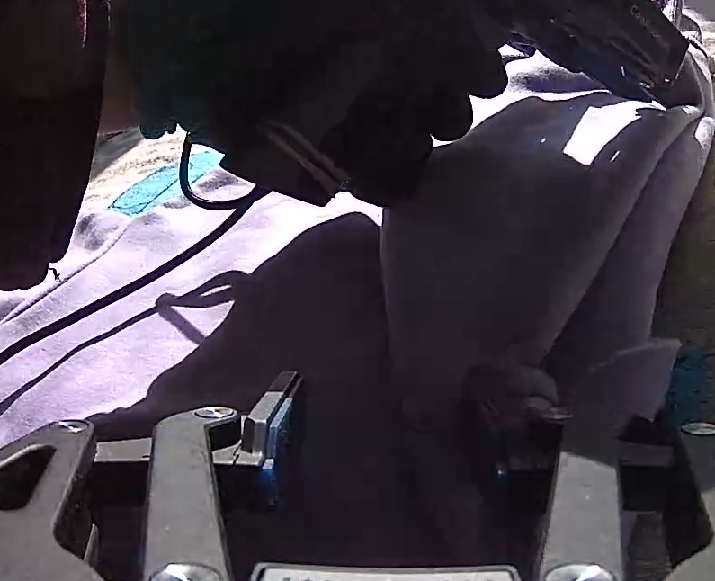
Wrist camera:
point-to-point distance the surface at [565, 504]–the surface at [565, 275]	9 centimetres
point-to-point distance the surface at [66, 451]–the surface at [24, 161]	13 centimetres
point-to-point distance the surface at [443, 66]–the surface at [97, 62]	12 centimetres
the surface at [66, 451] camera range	8 centimetres
